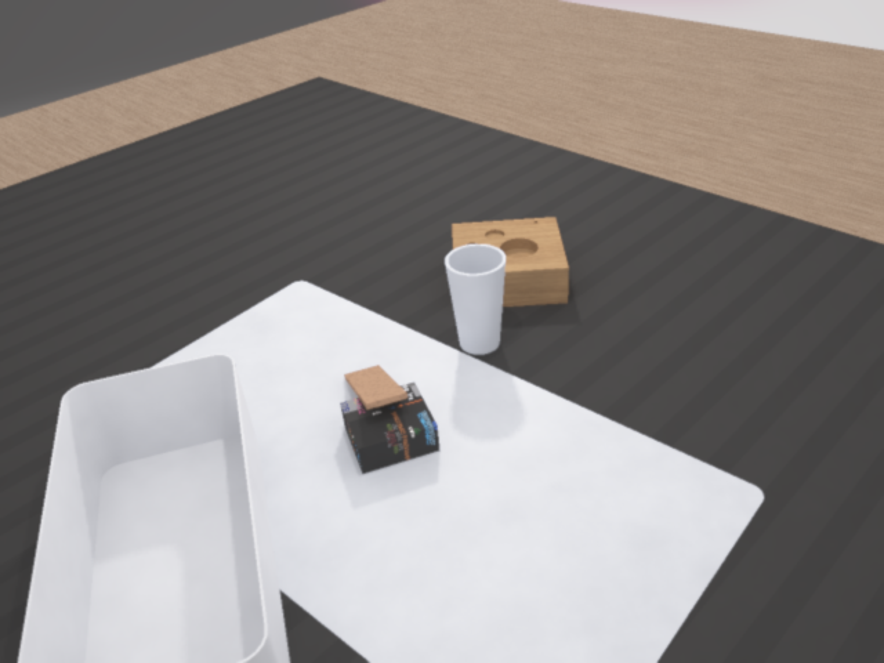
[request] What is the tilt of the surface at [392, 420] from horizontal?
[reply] 0°
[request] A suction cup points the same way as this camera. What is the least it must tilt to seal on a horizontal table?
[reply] 54°
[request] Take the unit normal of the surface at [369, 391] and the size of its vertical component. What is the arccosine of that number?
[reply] 24°
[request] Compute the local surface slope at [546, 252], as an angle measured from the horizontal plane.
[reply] 1°
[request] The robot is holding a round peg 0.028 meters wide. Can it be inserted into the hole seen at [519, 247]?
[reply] yes
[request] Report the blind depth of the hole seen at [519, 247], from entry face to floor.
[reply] 0.015 meters
